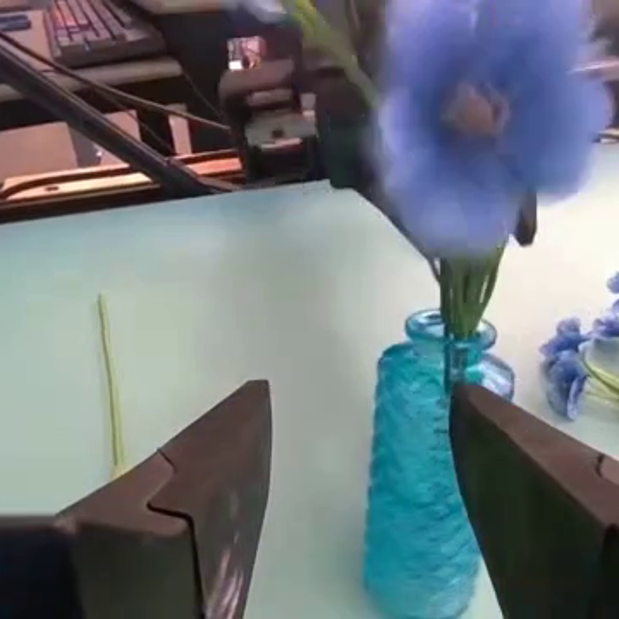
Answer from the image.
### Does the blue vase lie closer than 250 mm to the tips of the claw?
Yes.

